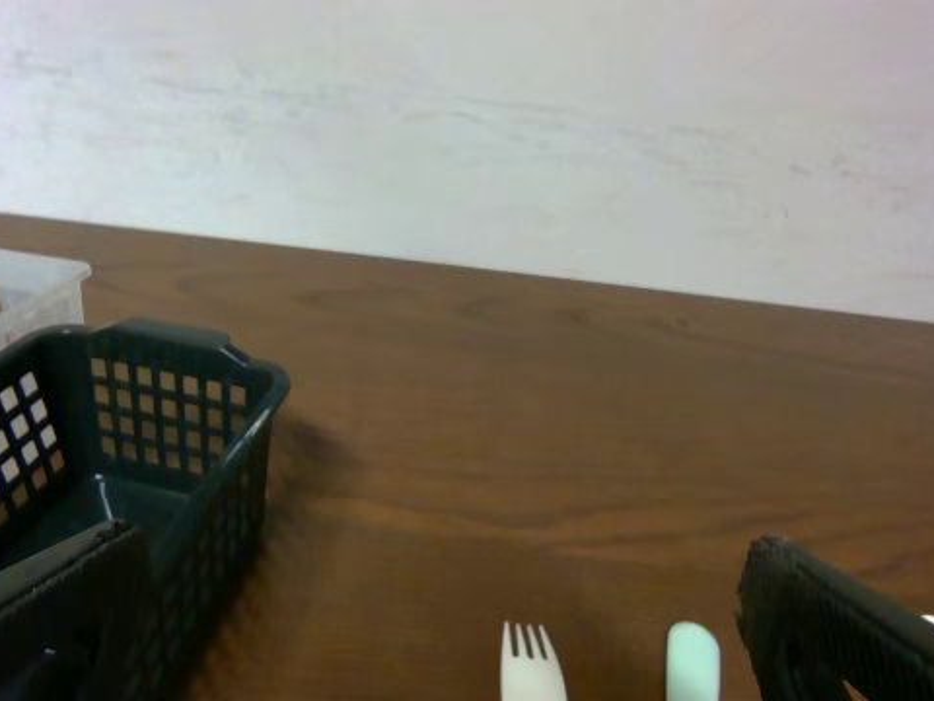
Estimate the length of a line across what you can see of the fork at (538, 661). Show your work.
Actual size ≈ 2.5 cm
Edges: (501, 661), (559, 661)
Size in the image = 559 − 501 = 58 px
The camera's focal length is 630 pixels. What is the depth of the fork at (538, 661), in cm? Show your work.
Distance from the camera = focal length × actual size / size in the image = 630 × 2.5 / 58 = 27.2 cm
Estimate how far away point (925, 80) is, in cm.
49.9
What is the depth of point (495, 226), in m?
0.583
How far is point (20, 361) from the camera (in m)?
0.283
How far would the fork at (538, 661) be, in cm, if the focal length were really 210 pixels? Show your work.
Distance from the camera = focal length × actual size / size in the image = 210 × 2.5 / 58 = 9.1 cm
